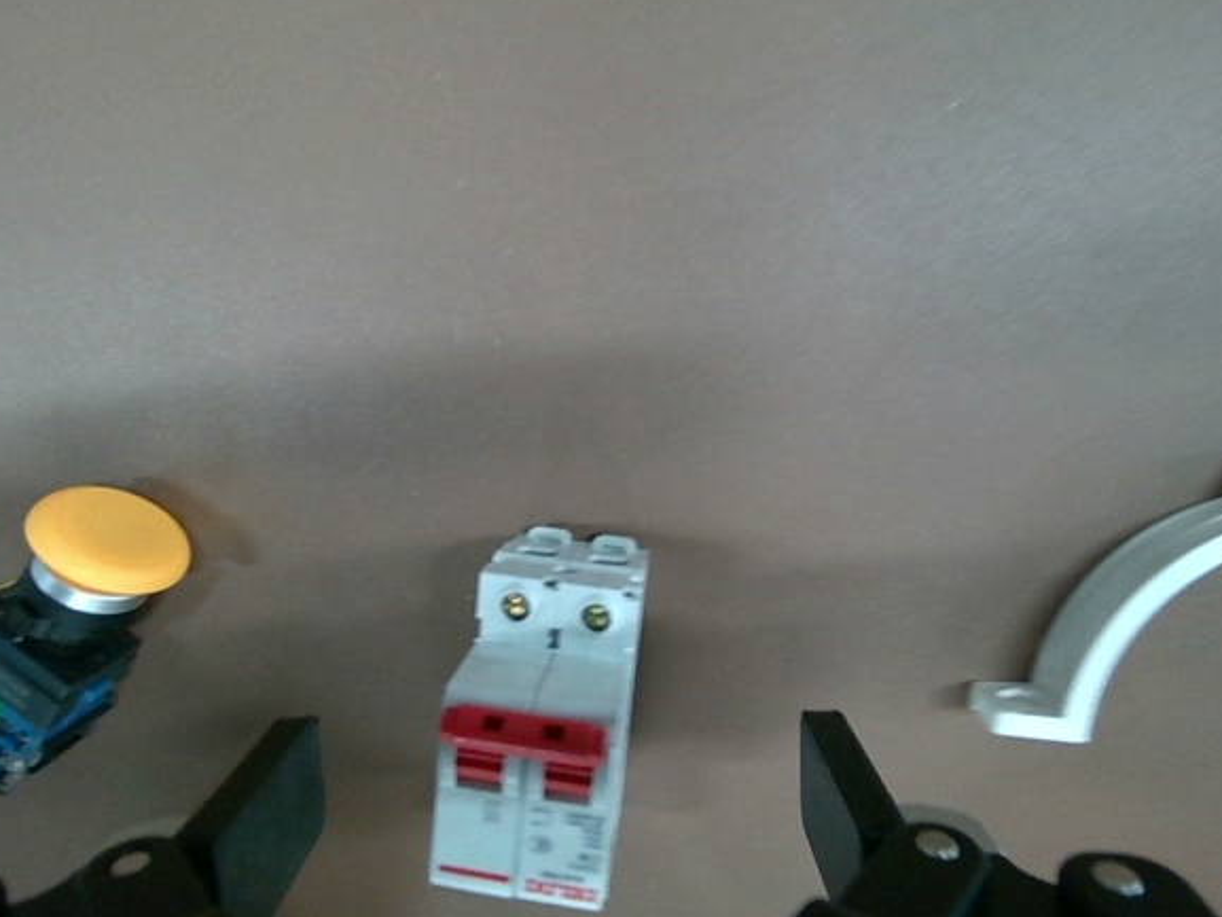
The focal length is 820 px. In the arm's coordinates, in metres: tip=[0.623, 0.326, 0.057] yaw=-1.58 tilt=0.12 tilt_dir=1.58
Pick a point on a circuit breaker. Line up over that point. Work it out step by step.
Circuit breaker: pixel (549, 651)
Spot straight below the gripper: (561, 729)
Error right in the image: about -0.005 m
Error up in the image: about 0.009 m
Image right, in the arm's axes = (cos(yaw), sin(yaw)) = (cos(-1.58), sin(-1.58)) = (-0.009, -1.000)
Image up, in the arm's axes = (-sin(yaw), cos(yaw)) = (1.000, -0.009)
Move = error right * image right + error up * image up = -0.005 * (-0.009, -1.000) + 0.009 * (1.000, -0.009) = (0.009, 0.005) m
Goal = tip + move = (0.623, 0.326) + (0.009, 0.005) = (0.632, 0.331) m
Distance to move = sqrt(0.009^2 + 0.005^2) = 0.010 m
Already lined up (within 0.02 m)? 0.010 < 0.02, so yes
